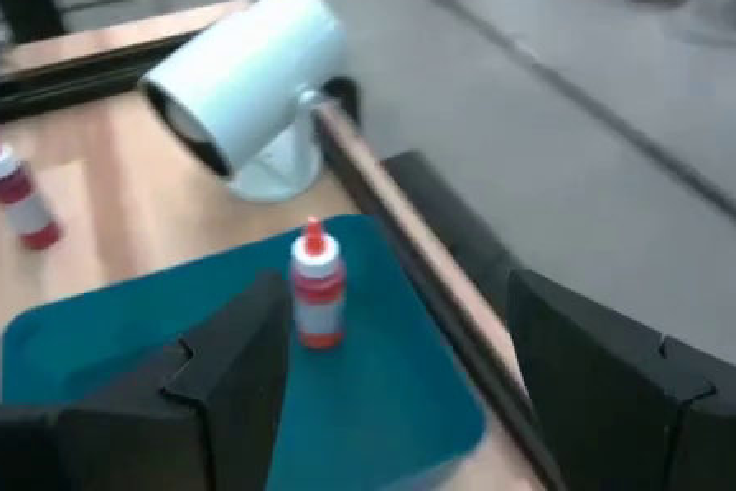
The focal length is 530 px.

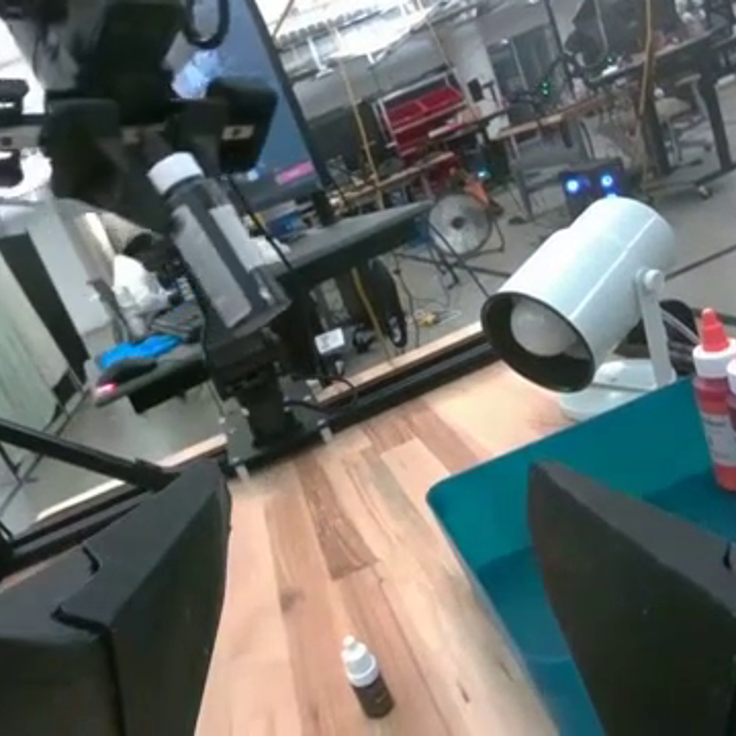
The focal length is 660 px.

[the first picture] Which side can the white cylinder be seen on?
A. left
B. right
A.
